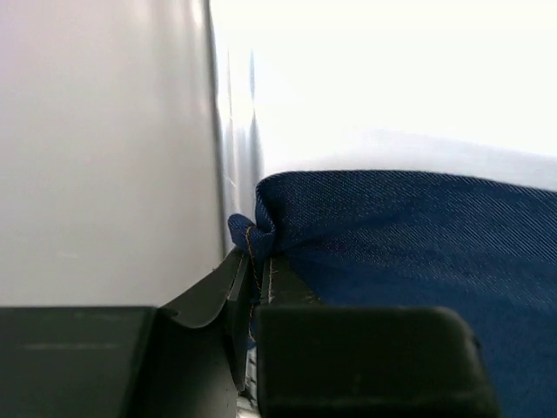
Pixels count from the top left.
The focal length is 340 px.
Q1. How far apart are the point at (510, 205) and the blue cloth at (409, 235) in real space, point to point?
A1. 47 millimetres.

Q2. Need to know the nearer one: the point at (100, 251) or the blue cloth at (409, 235).
A2. The blue cloth at (409, 235).

Q3. Which is closer: the point at (131, 329), the point at (230, 393)?
A3. The point at (131, 329).

Q4. Looking at this photo, what's the depth of the point at (510, 205)?
A4. 158 millimetres.

Q5. Which of the point at (351, 51) and the point at (130, 394) is at the front, depth-wise?
A5. The point at (130, 394).

Q6. The point at (207, 32) is how far from the camera?
A6. 292 millimetres.

Q7. What's the straight distance from the point at (130, 394) over to the point at (207, 32)?
A7. 315 millimetres.

Q8. distance the point at (230, 393) and the point at (351, 51)
A8. 242 millimetres.

